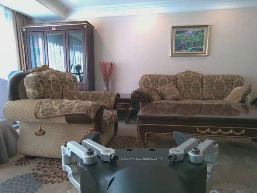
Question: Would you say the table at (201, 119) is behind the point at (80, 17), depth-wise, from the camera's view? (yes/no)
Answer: no

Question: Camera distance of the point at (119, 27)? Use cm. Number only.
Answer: 360.4

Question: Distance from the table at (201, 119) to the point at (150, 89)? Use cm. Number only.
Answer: 148.6

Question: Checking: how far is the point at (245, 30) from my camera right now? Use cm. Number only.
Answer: 322.0

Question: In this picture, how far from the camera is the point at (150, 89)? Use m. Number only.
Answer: 2.964

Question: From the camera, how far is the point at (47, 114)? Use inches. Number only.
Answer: 56.7

